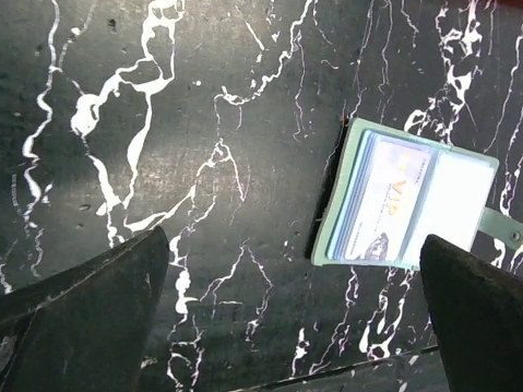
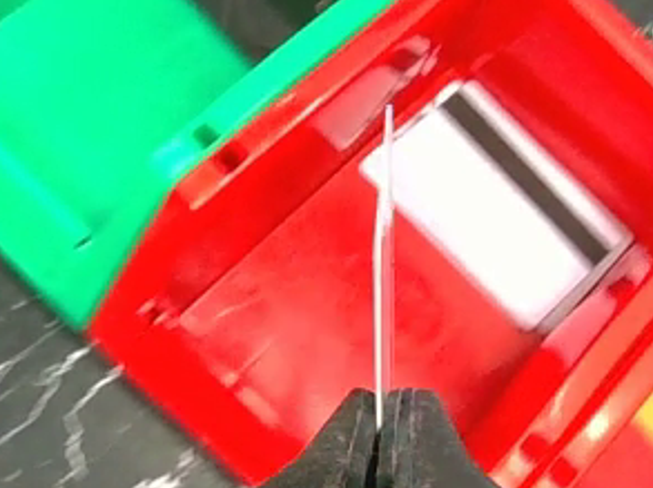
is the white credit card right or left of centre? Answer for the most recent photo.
Right.
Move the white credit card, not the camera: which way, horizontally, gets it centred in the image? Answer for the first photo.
Left.
